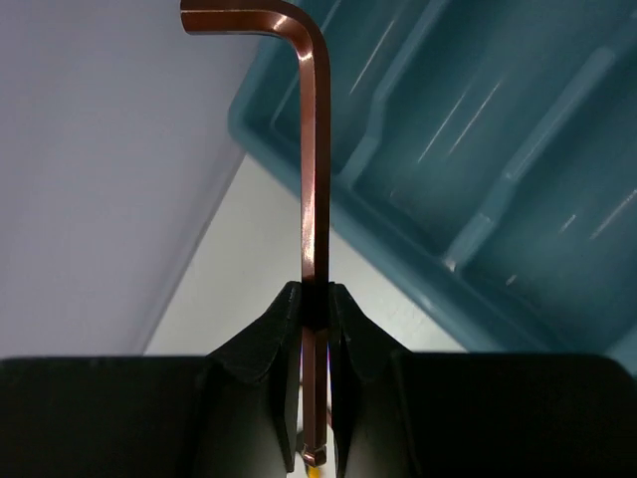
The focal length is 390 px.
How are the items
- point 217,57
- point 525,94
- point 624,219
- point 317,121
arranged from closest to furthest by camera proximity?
point 317,121 < point 624,219 < point 525,94 < point 217,57

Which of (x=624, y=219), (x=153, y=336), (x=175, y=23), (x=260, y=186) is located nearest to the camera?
(x=624, y=219)

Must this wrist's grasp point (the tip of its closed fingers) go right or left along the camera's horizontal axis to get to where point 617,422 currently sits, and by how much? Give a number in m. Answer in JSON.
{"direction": "right", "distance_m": 0.023}

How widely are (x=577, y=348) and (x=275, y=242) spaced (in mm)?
314

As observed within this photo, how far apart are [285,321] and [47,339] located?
20.80 inches

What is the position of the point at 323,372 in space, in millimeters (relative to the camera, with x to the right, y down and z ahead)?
(3, 47, 137)

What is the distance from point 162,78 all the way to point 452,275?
33.7 centimetres

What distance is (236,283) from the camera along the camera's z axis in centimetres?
50.4

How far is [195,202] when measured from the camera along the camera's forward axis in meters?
0.53

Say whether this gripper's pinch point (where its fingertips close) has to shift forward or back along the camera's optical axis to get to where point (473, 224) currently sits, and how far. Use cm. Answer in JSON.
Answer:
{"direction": "forward", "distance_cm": 14.4}

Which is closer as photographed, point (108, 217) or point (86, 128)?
point (86, 128)

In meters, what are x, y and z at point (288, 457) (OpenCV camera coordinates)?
(-0.006, 0.051, 0.091)

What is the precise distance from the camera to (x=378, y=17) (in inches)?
15.21

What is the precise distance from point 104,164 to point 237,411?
1.413ft

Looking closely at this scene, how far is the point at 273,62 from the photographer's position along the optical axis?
0.37 meters

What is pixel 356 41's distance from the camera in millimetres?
393

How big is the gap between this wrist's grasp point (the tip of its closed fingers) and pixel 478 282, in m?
0.20

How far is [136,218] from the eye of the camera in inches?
18.81

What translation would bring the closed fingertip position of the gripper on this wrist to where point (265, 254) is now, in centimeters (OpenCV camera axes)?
(-6.1, 0.0, 32.9)

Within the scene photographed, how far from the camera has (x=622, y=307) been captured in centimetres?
27.2

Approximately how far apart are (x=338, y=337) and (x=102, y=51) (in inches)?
14.63

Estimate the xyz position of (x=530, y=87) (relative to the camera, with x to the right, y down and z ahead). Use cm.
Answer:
(17.4, -12.1, 31.4)

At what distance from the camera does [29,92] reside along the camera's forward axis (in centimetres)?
32.8

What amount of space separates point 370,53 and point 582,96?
21.2 cm

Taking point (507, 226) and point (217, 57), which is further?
point (217, 57)

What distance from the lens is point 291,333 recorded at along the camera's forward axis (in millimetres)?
99

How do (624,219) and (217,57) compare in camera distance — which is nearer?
(624,219)
